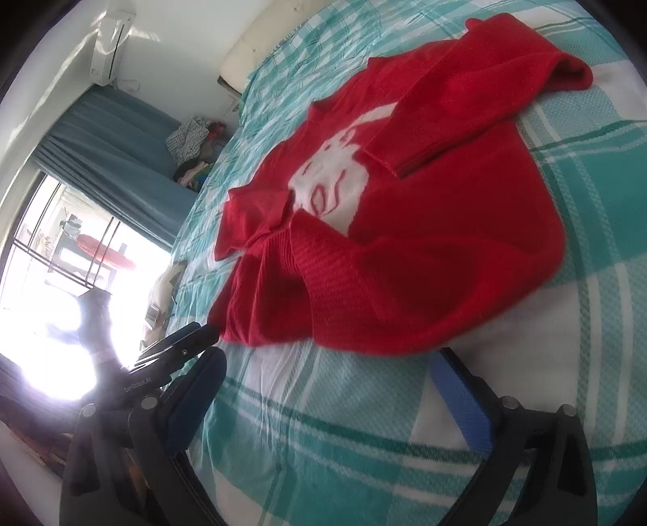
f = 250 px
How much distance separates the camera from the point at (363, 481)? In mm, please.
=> 95 mm
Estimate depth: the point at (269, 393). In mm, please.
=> 175 mm
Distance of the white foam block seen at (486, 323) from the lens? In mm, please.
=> not found
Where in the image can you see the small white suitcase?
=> can't see any small white suitcase
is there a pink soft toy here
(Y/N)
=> N
